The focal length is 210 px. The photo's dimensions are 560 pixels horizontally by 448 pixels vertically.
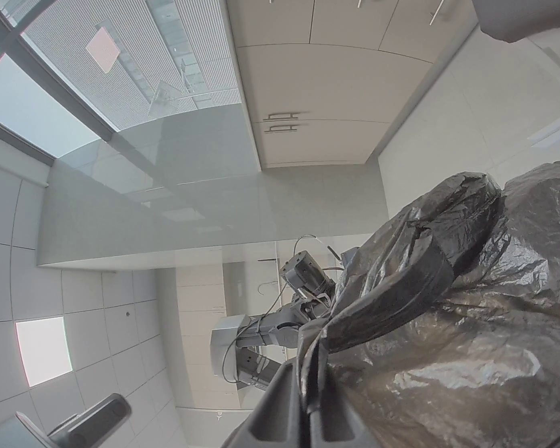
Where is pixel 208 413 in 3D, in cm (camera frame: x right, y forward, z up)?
(-119.7, 236.6, -285.1)

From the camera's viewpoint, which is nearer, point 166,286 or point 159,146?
point 159,146

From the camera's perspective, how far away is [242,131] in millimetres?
1348

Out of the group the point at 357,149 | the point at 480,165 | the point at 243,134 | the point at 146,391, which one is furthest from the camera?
the point at 146,391

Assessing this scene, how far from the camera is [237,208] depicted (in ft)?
4.042

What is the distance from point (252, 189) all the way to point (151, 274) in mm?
2594

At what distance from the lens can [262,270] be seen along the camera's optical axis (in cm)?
289.4

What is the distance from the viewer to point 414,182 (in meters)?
0.918

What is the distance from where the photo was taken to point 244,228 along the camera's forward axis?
1203 millimetres

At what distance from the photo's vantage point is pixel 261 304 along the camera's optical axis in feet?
9.170

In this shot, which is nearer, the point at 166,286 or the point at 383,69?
the point at 383,69

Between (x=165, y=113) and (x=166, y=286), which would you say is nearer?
(x=165, y=113)

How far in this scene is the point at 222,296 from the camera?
2.644m

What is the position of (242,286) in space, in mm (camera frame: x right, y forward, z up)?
(-542, 2859, -873)

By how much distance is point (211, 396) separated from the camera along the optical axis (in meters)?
2.325

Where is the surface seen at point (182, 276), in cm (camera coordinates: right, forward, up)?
(-136.3, 271.8, -69.0)

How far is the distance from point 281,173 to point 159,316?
2.927m

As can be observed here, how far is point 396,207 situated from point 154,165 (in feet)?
5.150

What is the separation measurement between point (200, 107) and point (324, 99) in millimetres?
1040

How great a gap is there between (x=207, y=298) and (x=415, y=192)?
2.651m

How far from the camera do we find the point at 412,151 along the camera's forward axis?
2.963 ft

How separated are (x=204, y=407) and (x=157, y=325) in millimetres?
1429

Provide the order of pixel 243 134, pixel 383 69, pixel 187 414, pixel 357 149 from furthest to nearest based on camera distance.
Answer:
pixel 187 414, pixel 243 134, pixel 357 149, pixel 383 69
